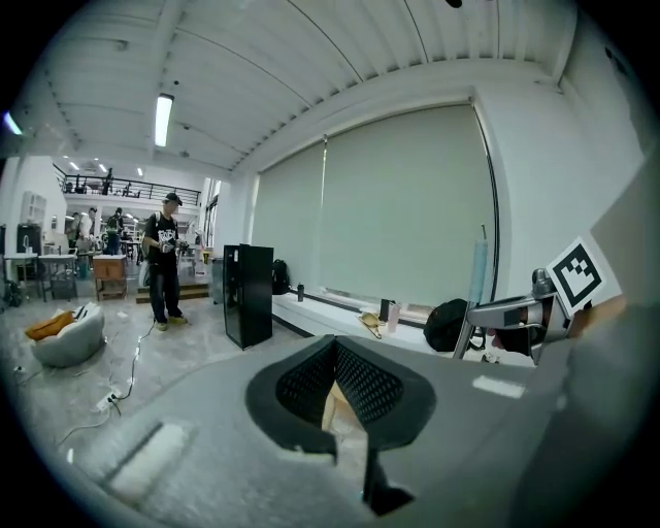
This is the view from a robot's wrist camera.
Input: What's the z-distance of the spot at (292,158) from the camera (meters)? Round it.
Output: 2.13 meters
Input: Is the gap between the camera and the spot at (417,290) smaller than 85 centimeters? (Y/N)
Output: N
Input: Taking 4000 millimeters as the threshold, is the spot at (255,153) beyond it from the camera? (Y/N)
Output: N
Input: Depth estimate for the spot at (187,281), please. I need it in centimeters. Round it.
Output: 261 centimeters
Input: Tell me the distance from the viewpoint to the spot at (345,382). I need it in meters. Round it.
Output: 0.09 meters
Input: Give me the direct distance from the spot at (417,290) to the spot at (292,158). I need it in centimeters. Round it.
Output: 246 centimeters
